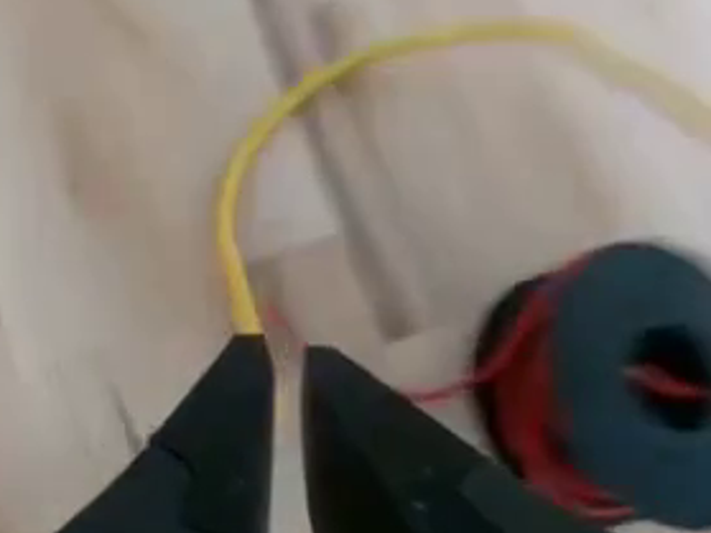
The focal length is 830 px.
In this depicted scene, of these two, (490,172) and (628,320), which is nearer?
(628,320)

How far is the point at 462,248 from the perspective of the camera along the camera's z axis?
235 millimetres

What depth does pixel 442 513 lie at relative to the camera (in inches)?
2.62

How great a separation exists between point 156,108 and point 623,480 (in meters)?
0.141

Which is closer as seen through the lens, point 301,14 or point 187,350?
point 187,350

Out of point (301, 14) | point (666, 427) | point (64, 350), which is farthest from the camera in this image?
point (301, 14)

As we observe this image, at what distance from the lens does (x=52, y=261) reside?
188 millimetres

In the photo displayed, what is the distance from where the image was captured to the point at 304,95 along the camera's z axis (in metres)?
0.228

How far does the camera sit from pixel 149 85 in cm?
21.0

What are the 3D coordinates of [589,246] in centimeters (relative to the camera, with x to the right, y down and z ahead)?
(6.6, -0.6, 25.3)

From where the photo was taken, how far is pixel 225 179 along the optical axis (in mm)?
211

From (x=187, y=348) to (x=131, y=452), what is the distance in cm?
2.8

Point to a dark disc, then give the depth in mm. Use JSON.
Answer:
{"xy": [646, 383], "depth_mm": 209}

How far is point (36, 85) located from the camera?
7.78 inches

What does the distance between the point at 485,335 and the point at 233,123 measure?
0.287 feet

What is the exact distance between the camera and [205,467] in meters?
0.069

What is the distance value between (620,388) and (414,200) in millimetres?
71

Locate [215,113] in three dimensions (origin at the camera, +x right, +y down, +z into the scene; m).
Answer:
(-0.038, -0.041, 0.216)
